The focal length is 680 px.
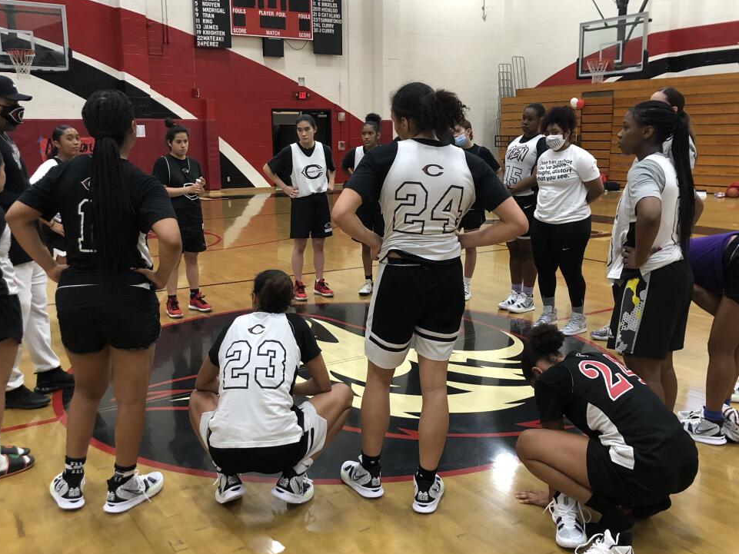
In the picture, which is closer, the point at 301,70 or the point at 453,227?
the point at 453,227

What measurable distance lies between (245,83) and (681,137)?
15619 millimetres

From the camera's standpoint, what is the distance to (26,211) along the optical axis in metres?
2.74

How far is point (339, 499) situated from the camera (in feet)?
10.3

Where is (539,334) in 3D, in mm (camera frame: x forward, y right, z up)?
(2824, 702, -239)

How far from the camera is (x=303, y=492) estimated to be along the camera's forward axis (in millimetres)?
3079

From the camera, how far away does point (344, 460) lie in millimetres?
3534

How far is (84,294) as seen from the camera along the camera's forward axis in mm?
2753

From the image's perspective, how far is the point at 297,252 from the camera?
682cm

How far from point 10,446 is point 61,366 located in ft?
4.56

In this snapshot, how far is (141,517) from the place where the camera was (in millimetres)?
2988

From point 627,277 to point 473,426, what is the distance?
1.23 meters

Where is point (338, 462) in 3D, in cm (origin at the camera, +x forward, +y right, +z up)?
(351, -16, -96)

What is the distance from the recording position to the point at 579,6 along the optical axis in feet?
62.4

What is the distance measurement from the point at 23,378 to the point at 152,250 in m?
5.60

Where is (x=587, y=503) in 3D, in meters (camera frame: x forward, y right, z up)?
(2.72, 0.87, -0.91)

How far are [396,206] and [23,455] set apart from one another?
7.55 ft

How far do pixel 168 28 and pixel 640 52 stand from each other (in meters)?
11.4

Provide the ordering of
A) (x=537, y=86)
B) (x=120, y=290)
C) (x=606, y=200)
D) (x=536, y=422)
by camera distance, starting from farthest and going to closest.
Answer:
1. (x=537, y=86)
2. (x=606, y=200)
3. (x=536, y=422)
4. (x=120, y=290)

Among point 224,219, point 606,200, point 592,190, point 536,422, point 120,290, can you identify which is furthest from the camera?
point 606,200

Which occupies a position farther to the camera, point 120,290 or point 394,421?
point 394,421

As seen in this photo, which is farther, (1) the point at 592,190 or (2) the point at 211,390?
(1) the point at 592,190

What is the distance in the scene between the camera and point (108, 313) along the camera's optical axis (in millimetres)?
2754
